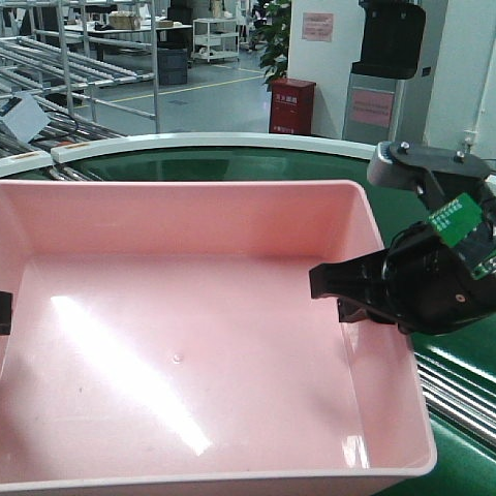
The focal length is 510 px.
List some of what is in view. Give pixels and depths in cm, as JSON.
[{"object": "grey water dispenser", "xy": [389, 95], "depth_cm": 331.4}, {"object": "white electrical box", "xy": [20, 115], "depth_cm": 196.9}]
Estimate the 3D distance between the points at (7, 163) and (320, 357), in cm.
134.3
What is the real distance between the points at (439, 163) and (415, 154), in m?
0.017
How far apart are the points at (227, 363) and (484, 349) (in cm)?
56.3
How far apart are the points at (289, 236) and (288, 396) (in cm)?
15.2
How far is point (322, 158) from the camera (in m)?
1.703
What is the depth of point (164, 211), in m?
0.460
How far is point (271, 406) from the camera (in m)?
0.418
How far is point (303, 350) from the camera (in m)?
0.450
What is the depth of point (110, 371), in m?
0.435
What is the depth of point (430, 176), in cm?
33.1
